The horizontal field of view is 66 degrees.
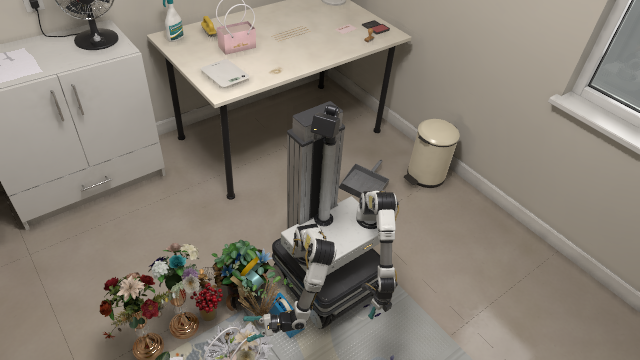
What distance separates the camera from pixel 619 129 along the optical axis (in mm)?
2270

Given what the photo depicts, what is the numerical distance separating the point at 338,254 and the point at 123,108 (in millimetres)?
1377

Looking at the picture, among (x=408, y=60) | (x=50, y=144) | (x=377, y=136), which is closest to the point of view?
(x=50, y=144)

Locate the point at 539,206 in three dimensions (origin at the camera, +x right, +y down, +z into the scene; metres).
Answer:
(1.255, 0.152, 2.808)

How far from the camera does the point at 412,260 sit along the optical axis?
2.69m

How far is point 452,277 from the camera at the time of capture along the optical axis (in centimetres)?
262.1

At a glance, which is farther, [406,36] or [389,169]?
[389,169]

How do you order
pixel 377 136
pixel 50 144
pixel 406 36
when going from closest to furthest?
pixel 50 144 → pixel 406 36 → pixel 377 136

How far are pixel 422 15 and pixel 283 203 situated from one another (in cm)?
140.8

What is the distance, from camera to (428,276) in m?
2.62

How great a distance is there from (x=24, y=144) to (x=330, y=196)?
1493 millimetres

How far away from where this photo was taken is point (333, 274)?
227.9 cm

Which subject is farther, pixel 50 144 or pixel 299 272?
pixel 50 144

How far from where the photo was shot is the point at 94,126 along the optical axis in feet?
8.27

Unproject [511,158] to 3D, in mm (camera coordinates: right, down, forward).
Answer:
(1106, -124, 2838)

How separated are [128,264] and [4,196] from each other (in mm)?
935

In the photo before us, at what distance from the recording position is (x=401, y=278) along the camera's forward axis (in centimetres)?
259.5

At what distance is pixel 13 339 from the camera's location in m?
2.22

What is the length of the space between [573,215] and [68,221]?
9.070 feet

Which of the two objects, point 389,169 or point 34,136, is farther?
point 389,169

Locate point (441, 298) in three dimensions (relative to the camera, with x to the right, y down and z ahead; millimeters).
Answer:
(624, 608, 2522)

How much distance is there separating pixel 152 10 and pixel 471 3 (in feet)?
5.82

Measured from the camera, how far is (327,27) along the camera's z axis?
3.00 metres
